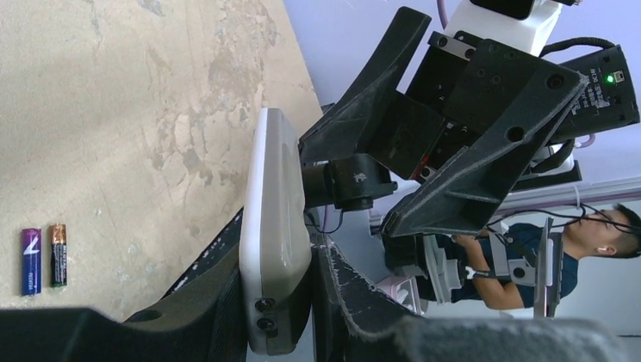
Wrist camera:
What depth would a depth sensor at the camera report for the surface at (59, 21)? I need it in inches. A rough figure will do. 11 in.
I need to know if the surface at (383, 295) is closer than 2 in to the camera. No.
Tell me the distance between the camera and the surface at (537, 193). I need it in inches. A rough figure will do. 29 in.
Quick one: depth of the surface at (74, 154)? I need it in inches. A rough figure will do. 11 in.
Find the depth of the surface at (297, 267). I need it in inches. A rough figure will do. 4 in.
